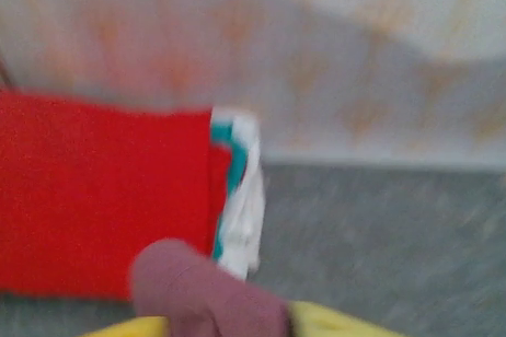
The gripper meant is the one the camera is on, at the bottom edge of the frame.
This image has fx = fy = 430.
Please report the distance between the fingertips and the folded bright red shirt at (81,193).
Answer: Looks like 35.4 cm.
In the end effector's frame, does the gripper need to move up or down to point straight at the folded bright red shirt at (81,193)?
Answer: It's down in the gripper's frame.
